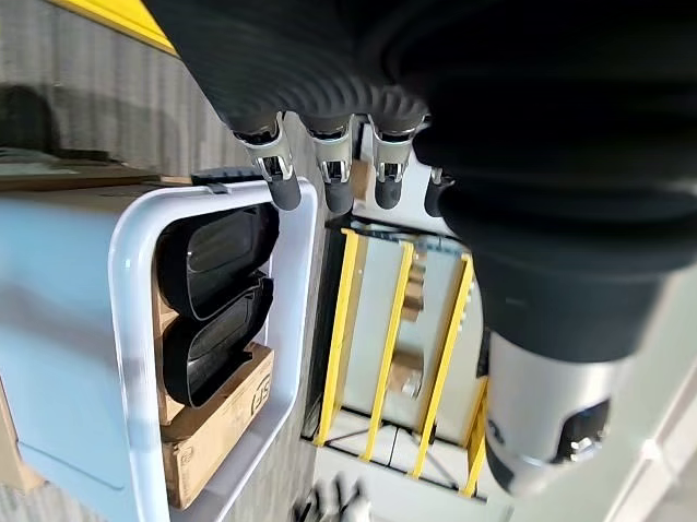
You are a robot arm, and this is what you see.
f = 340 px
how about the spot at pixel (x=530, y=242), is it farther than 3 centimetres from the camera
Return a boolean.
True
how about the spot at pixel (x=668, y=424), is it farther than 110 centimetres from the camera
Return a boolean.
True
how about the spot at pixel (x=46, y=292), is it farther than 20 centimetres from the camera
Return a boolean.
True
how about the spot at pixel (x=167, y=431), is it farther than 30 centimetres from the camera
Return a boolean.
True
